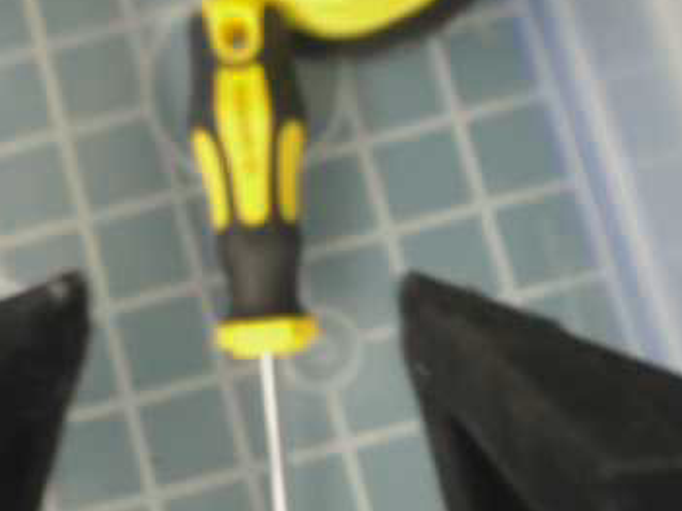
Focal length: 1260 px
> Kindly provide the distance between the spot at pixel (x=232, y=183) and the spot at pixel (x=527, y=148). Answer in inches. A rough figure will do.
3
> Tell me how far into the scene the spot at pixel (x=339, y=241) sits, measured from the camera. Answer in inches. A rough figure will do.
13
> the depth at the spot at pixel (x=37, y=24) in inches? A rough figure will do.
13
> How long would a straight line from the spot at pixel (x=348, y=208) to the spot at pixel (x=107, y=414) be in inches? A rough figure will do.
3
